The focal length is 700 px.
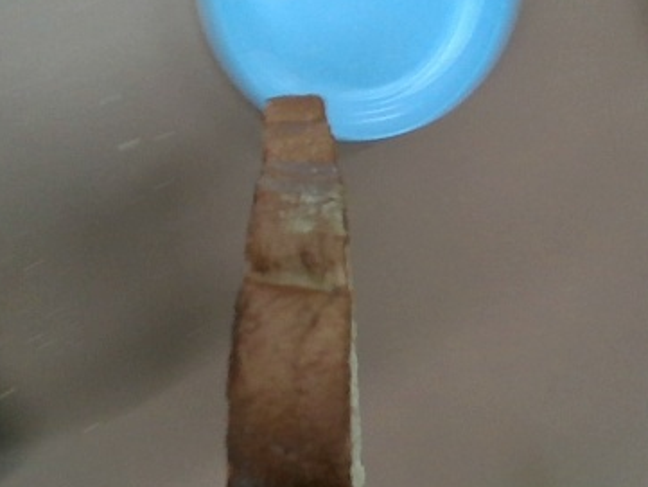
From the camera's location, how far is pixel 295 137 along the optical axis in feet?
0.432

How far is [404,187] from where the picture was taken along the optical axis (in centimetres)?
50.6

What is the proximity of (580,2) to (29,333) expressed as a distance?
44.6 cm

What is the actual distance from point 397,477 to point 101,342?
28.1 cm

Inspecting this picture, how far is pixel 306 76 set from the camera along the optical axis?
0.454 metres

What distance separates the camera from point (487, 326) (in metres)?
0.567

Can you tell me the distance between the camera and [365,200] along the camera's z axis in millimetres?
503

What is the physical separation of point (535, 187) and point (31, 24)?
1.188 ft

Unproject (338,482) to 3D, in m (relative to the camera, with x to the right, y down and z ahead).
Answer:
(0.002, 0.032, 0.092)

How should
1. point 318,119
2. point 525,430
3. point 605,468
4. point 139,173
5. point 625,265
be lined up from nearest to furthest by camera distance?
point 318,119 < point 139,173 < point 625,265 < point 525,430 < point 605,468

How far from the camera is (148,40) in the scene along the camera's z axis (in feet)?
1.421

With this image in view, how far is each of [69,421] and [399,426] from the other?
261 millimetres

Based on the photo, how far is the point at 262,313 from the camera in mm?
99

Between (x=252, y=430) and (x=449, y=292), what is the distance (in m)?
0.467

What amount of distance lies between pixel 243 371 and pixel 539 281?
50.5 centimetres

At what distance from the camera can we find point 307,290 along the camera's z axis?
101 millimetres

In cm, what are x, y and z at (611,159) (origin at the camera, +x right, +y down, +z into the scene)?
(22.6, -6.6, 53.8)

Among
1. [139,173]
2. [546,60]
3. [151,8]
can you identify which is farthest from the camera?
[546,60]

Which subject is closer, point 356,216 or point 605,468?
point 356,216

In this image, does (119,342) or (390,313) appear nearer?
(119,342)

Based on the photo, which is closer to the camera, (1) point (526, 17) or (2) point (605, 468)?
(1) point (526, 17)

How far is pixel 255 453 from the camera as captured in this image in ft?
0.304

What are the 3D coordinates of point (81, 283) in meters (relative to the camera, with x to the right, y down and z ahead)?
(-0.163, 0.027, 0.477)
